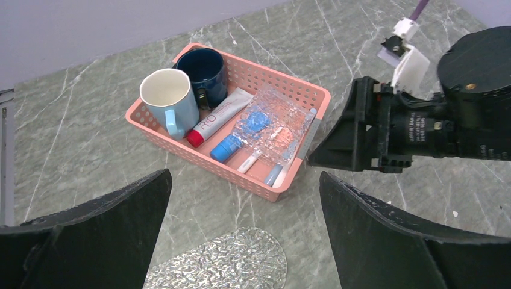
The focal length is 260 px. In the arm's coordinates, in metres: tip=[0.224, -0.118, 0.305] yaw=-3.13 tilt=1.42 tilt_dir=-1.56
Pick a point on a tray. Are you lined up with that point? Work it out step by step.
Tray: at (229, 267)
Going straight down, the gripper lands at: (250, 254)
Error right in the image ≈ -0.032 m
Error up in the image ≈ -0.020 m
Image right, in the arm's axes = (cos(yaw), sin(yaw)) = (cos(-3.13), sin(-3.13)) = (-1.000, -0.012)
Image up, in the arm's axes = (-sin(yaw), cos(yaw)) = (0.012, -1.000)
Move = error right × image right + error up × image up = -0.032 × (-1.000, -0.012) + (-0.020) × (0.012, -1.000) = (0.032, 0.020) m
Target = tip + move = (0.224, -0.118) + (0.032, 0.020) = (0.256, -0.098) m
Distance to move = √(0.032² + 0.020²) = 0.038 m
Lined up (within 0.02 m)? 0.038 ≥ 0.02, so no
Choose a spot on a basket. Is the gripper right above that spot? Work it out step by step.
Basket: at (271, 79)
Going straight down, the gripper lands at: (250, 254)
Error right in the image ≈ 0.035 m
Error up in the image ≈ 0.296 m
Image right, in the arm's axes = (cos(yaw), sin(yaw)) = (cos(-3.13), sin(-3.13)) = (-1.000, -0.012)
Image up, in the arm's axes = (-sin(yaw), cos(yaw)) = (0.012, -1.000)
Move = error right × image right + error up × image up = 0.035 × (-1.000, -0.012) + 0.296 × (0.012, -1.000) = (-0.031, -0.296) m
Target = tip + move = (0.224, -0.118) + (-0.031, -0.296) = (0.193, -0.414) m
Distance to move = √((-0.031)² + (-0.296)²) = 0.298 m
Lined up (within 0.02 m)? 0.298 ≥ 0.02, so no
